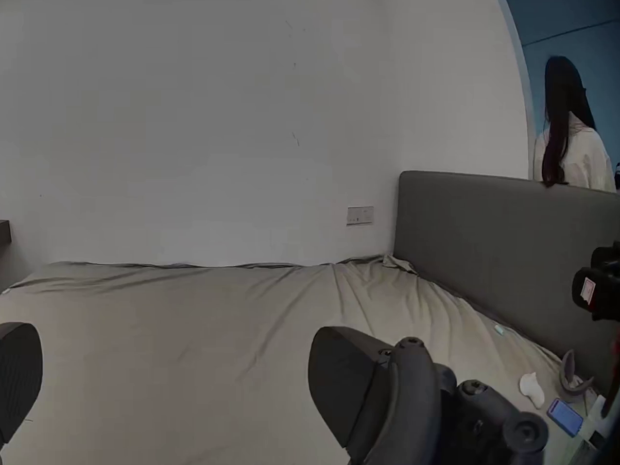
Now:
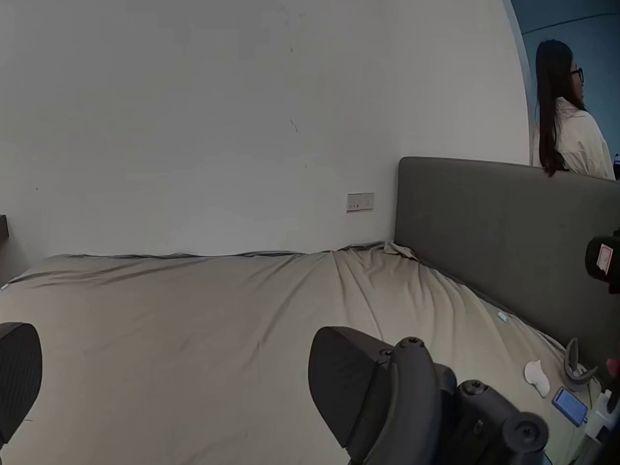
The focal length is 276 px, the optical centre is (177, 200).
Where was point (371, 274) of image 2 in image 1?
[370, 287]
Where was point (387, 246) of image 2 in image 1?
[387, 259]
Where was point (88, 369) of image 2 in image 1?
[88, 374]
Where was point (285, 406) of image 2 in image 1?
[281, 414]
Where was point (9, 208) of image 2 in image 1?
[12, 214]
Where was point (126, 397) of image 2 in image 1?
[125, 402]
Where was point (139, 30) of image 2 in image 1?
[146, 42]
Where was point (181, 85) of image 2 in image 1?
[186, 97]
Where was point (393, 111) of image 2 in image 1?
[394, 126]
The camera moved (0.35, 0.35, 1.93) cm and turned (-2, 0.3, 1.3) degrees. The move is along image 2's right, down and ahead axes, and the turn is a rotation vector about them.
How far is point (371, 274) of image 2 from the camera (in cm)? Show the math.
In image 1: (370, 287)
Lens distortion: too large to triangulate
Estimated depth ≈ 97.5 cm
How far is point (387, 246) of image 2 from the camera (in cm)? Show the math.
In image 1: (387, 259)
Lens distortion: too large to triangulate
Estimated depth ≈ 120.6 cm
